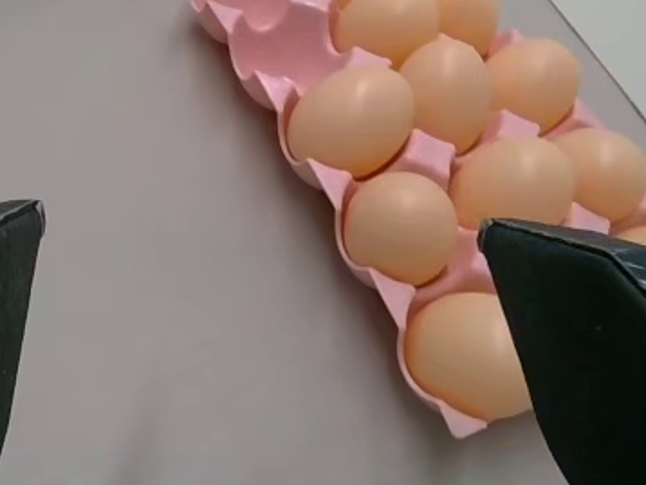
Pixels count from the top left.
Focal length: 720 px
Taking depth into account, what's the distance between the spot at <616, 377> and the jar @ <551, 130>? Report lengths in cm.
Can't see any jar
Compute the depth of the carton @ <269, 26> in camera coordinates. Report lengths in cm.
About 30.2cm
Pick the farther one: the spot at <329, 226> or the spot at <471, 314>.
The spot at <329, 226>
